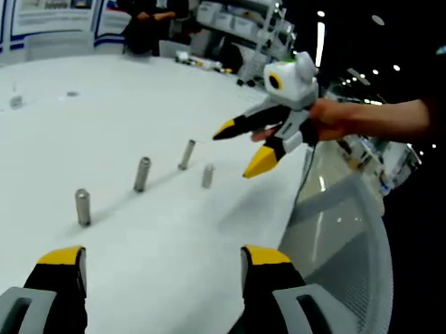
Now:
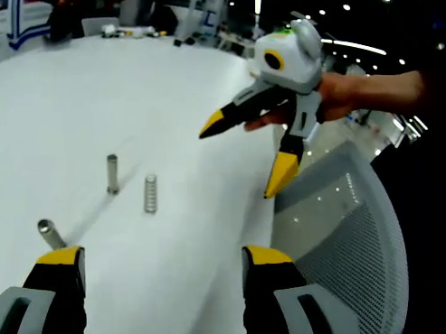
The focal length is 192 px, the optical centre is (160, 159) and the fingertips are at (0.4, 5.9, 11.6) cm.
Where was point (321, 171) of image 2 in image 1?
[328, 195]
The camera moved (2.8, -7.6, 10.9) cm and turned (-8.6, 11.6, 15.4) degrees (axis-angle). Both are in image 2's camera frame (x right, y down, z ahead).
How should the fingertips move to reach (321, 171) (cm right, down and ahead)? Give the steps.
Match in image 1: (328, 195)
Lens distortion: too large to triangulate
Depth by eye: about 21.9 cm
Right of the camera: about 24.8 cm
Down from the camera: about 1.8 cm
From the fingertips = (right, down, depth) - fingertips = (24.8, 1.8, 21.9) - (0.4, 5.9, 11.6) = (24.4, -4.1, 10.3) cm
Between the fingers? no
